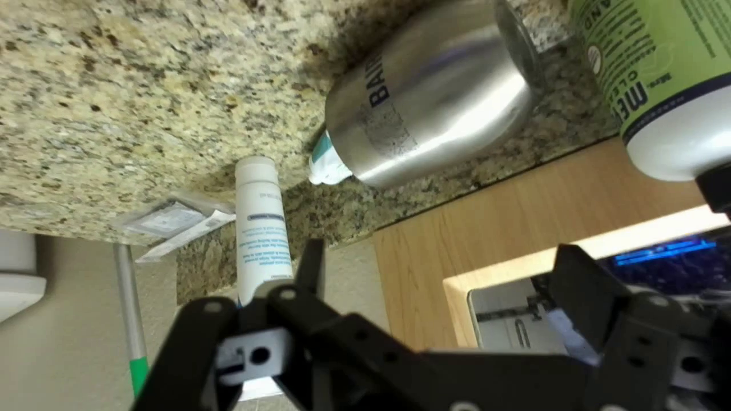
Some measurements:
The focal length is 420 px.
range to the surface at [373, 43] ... 268 millimeters
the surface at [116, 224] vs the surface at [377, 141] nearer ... The surface at [377, 141]
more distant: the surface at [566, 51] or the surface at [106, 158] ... The surface at [106, 158]
